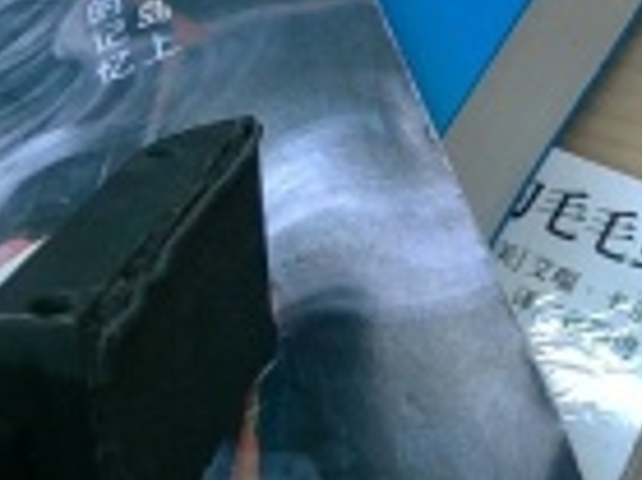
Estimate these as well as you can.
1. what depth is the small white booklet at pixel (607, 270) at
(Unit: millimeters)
142 mm.
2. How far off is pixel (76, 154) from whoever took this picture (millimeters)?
114 mm.
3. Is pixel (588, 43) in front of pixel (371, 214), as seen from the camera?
No.
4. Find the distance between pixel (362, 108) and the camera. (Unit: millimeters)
101 mm.
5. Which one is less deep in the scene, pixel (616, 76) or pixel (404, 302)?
Pixel (404, 302).
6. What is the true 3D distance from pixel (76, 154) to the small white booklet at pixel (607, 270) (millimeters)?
74 mm.
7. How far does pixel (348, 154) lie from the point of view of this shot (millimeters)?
99 mm.
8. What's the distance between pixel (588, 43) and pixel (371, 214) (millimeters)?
74 mm.
